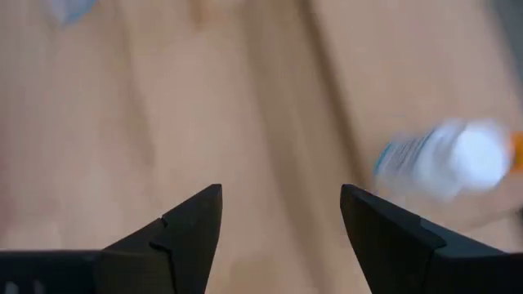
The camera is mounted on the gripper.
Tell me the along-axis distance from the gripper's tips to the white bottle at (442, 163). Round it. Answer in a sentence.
The gripper's remaining advance to be level with the white bottle at (442, 163) is 0.07 metres.

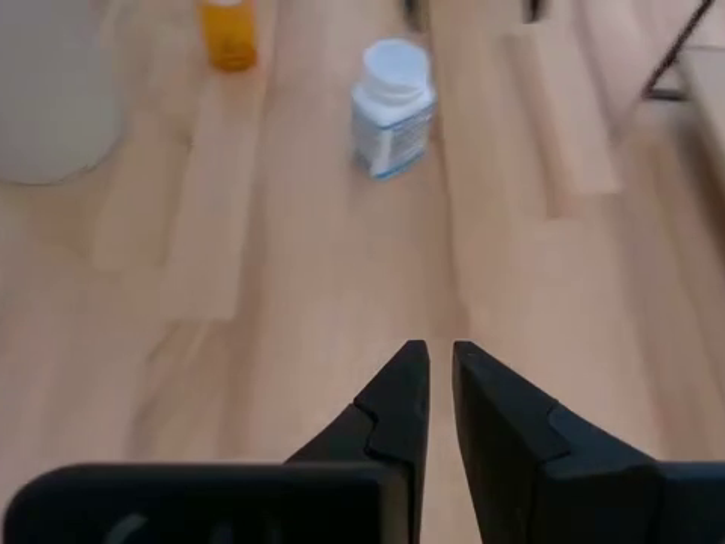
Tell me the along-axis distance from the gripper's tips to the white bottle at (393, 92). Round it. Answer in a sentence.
The gripper's remaining advance to be level with the white bottle at (393, 92) is 0.21 metres.

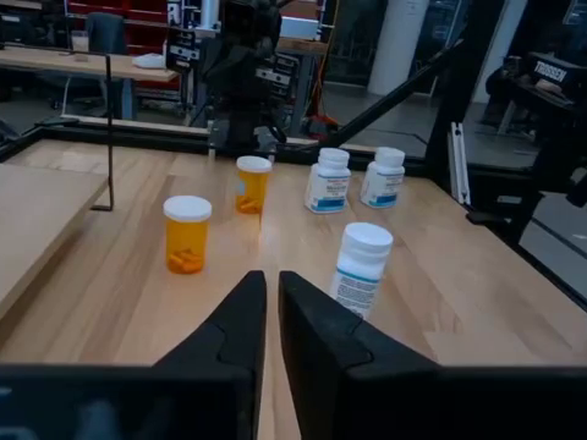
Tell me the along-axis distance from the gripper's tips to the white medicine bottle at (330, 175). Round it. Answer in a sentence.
The gripper's remaining advance to be level with the white medicine bottle at (330, 175) is 0.42 metres.

